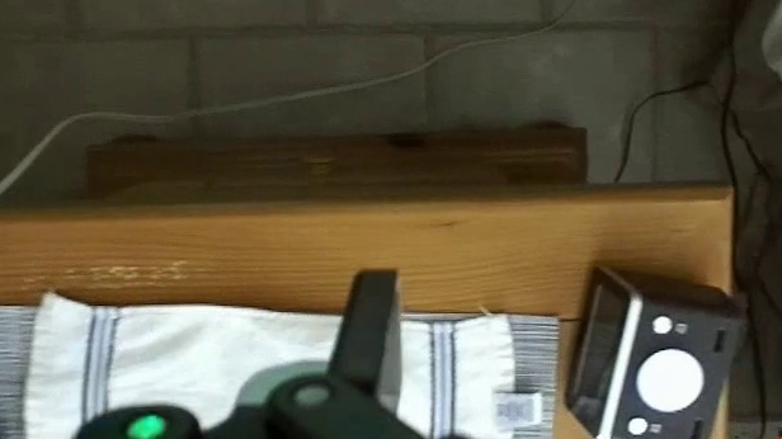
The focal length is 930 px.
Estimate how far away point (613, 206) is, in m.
0.608
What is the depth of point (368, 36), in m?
1.247
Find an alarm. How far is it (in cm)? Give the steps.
Position in the image: (670, 382)
Edge pixels: (577, 347), (725, 378)
Apparent size = sqrt((725 - 577)^2 + (378 - 347)^2) = 151 px
Actual size ≈ 9.6 cm
Distance from the camera = focal length * actual size / apparent size = 930 * 9.6 / 151 = 59.1 cm
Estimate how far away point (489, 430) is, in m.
0.639
